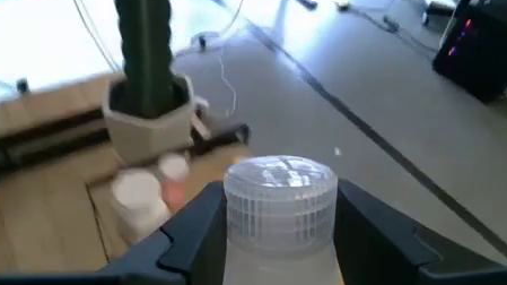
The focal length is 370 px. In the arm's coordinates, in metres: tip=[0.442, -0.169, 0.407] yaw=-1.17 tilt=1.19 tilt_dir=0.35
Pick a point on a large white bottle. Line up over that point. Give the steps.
Large white bottle: pixel (280, 188)
Where the gripper would land: (281, 195)
Gap right in the image ≈ -0.003 m
Gap up in the image ≈ -0.007 m
Image right, in the arm's axes = (cos(yaw), sin(yaw)) = (cos(-1.17), sin(-1.17)) = (0.390, -0.921)
Image up, in the arm's axes = (-sin(yaw), cos(yaw)) = (0.921, 0.390)
Move = gap right × image right + gap up × image up = -0.003 × (0.390, -0.921) + (-0.007) × (0.921, 0.390) = (-0.008, 0.000) m
Goal = tip + move = (0.442, -0.169) + (-0.008, 0.000) = (0.434, -0.169) m
Length of the move = √((-0.008)² + 0.000²) = 0.008 m
Lined up before moving (within 0.02 m)? 0.008 < 0.02, so yes
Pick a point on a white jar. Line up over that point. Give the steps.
White jar: pixel (138, 204)
Where the gripper would land: (281, 195)
Gap right in the image ≈ -0.080 m
Gap up in the image ≈ 0.118 m, ignoring height (the point only appears below the landing spot because of the viewpoint)
Image right, in the arm's axes = (cos(yaw), sin(yaw)) = (cos(-1.17), sin(-1.17)) = (0.390, -0.921)
Image up, in the arm's axes = (-sin(yaw), cos(yaw)) = (0.921, 0.390)
Move = gap right × image right + gap up × image up = -0.080 × (0.390, -0.921) + 0.118 × (0.921, 0.390) = (0.077, 0.120) m
Goal = tip + move = (0.442, -0.169) + (0.077, 0.120) = (0.519, -0.049) m
Length of the move = √(0.077² + 0.120²) = 0.143 m
Lined up before moving (within 0.02 m)? 0.143 ≥ 0.02, so no
